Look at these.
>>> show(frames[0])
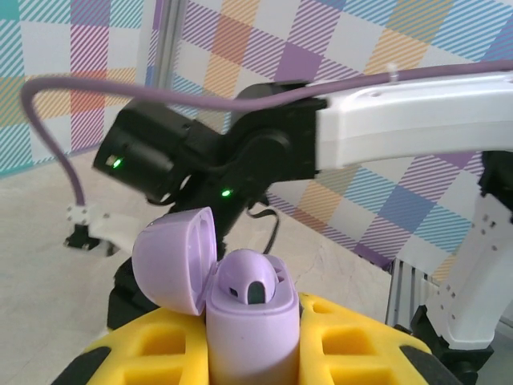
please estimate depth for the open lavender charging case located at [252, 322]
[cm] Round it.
6cm

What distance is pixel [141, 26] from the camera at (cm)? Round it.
72cm

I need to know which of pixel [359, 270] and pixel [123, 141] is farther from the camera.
pixel [359, 270]

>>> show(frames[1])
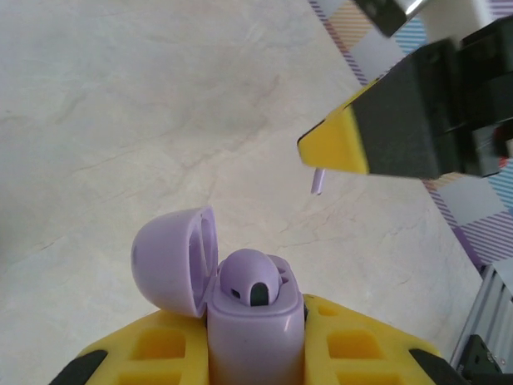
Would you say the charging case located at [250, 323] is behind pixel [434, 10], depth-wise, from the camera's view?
no

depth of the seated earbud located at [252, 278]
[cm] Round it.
6cm

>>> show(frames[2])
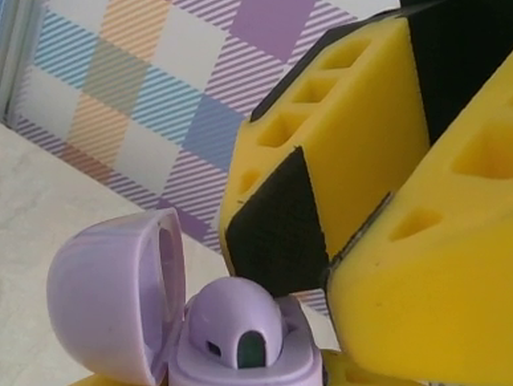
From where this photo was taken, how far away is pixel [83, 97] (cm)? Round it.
77cm

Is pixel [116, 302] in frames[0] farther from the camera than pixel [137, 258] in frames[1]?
yes

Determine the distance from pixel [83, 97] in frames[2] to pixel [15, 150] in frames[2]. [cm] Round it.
13cm

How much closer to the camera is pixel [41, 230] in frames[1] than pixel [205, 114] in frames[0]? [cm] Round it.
62cm

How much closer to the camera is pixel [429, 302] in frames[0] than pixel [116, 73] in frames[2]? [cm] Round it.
34cm

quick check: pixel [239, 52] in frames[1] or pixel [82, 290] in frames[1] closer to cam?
pixel [82, 290] in frames[1]

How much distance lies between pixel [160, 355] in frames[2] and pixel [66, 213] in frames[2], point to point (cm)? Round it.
61cm

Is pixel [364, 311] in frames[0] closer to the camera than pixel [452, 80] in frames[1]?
no

